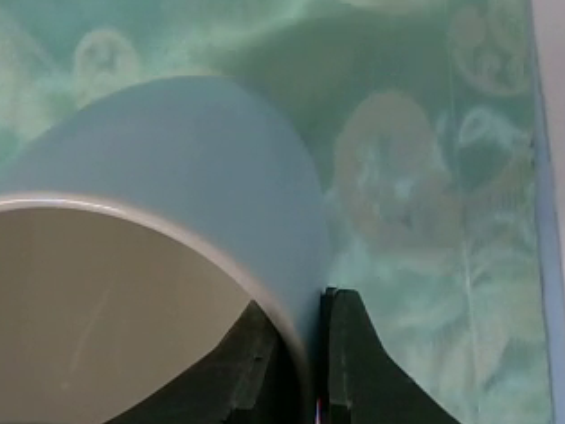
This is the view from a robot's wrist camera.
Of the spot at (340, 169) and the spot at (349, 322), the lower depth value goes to the spot at (349, 322).
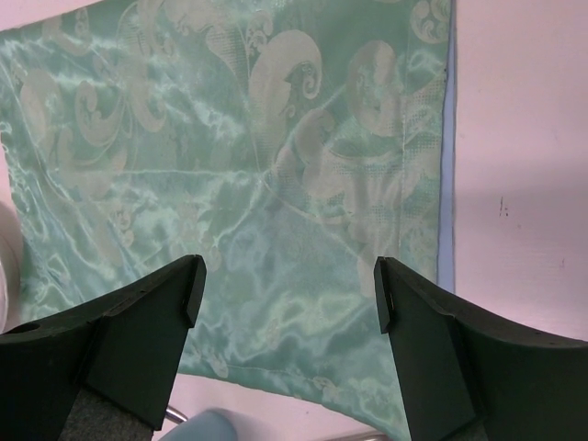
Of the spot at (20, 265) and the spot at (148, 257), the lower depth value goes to the spot at (148, 257).
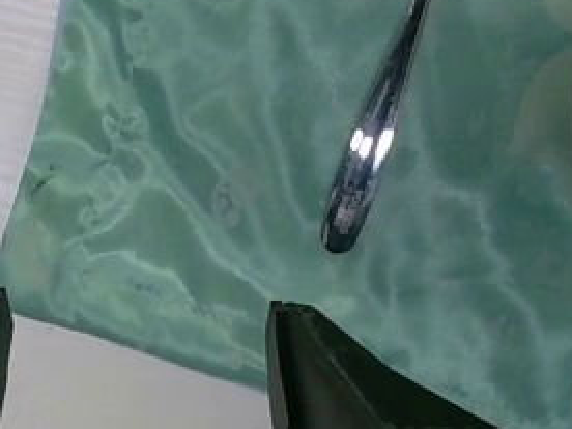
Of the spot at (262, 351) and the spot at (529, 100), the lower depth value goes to the spot at (529, 100).
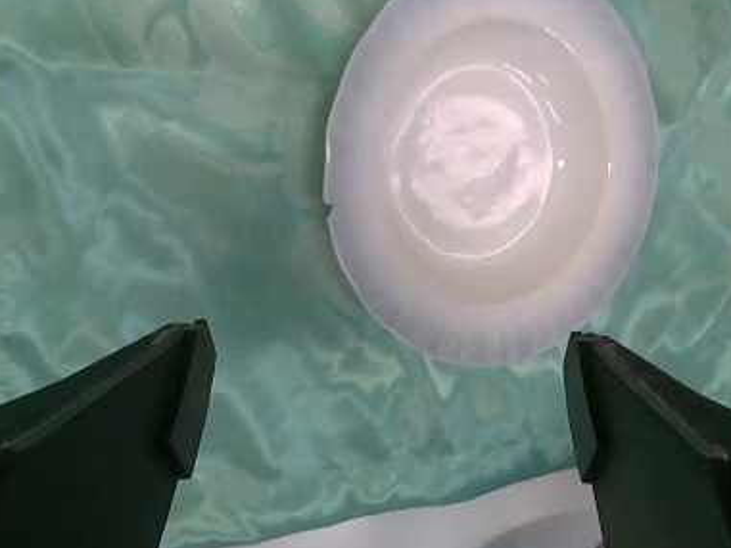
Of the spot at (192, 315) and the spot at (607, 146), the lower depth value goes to the spot at (192, 315).
